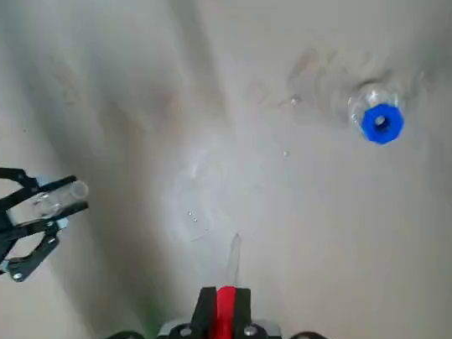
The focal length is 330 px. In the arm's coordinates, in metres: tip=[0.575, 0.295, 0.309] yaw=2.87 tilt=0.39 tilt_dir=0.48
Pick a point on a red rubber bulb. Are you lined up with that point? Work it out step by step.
Red rubber bulb: pixel (225, 318)
Going straight down, the gripper lands at: (306, 147)
Error right in the picture ≈ 0.005 m, after correcting for the viewing angle (in raw pixels, the point is left of the landing spot)
Error up in the picture ≈ 0.005 m, after correcting for the viewing angle (in raw pixels, the point is below the landing spot)
Picture right, in the arm's axes = (cos(yaw), sin(yaw)) = (cos(2.87), sin(2.87)) = (-0.963, 0.268)
Picture up, in the arm's axes = (-sin(yaw), cos(yaw)) = (-0.268, -0.963)
Move = error right × picture right + error up × picture up = 0.005 × (-0.963, 0.268) + 0.005 × (-0.268, -0.963) = (-0.006, -0.003) m
New position = tip + move = (0.575, 0.295) + (-0.006, -0.003) = (0.569, 0.292) m
Length of the move = √((-0.006)² + (-0.003)²) = 0.007 m
Lined up (within 0.02 m)? 0.007 < 0.02, so yes
